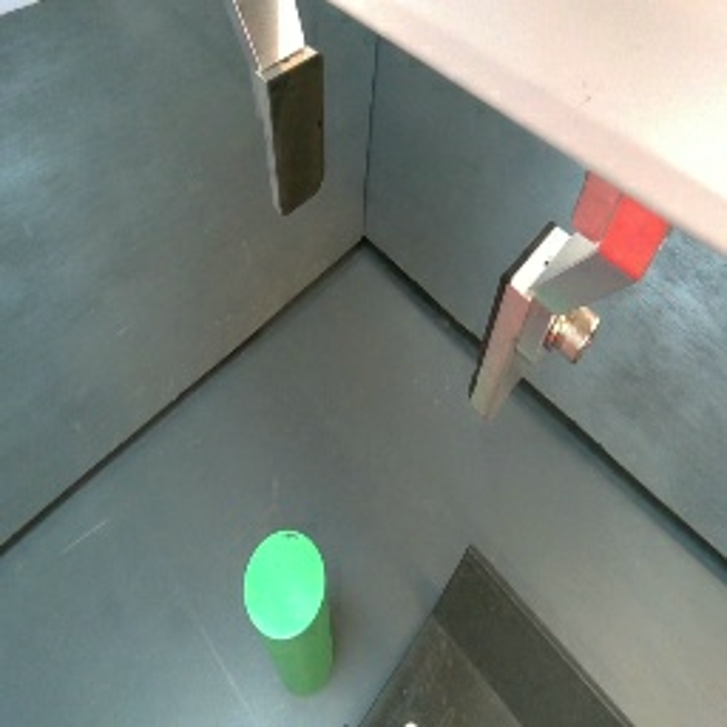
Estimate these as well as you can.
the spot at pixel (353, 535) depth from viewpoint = 29.0 cm
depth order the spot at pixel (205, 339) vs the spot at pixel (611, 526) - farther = the spot at pixel (205, 339)
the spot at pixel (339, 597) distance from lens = 27.2 cm
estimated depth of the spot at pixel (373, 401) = 33.8 cm
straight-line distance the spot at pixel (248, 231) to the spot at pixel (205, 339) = 7.3 cm
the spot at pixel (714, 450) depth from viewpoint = 27.8 cm
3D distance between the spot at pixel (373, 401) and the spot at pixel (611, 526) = 17.4 cm
